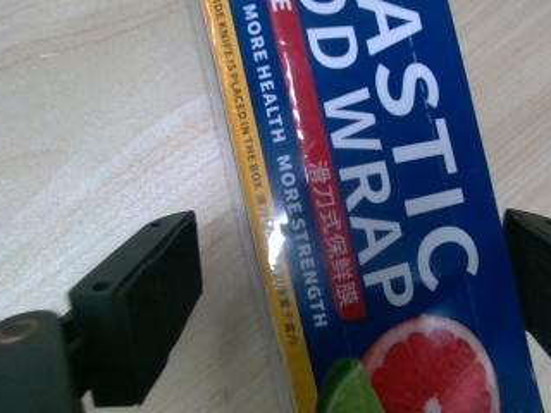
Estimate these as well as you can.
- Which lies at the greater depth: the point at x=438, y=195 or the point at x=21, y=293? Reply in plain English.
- Looking at the point at x=438, y=195 and the point at x=21, y=293, the one further back is the point at x=21, y=293.
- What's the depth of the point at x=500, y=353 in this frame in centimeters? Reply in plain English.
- From the viewpoint of this photo, the point at x=500, y=353 is 7.2 cm away.
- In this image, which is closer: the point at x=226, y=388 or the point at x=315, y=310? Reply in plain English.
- Between the point at x=226, y=388 and the point at x=315, y=310, the one that comes first in depth is the point at x=315, y=310.
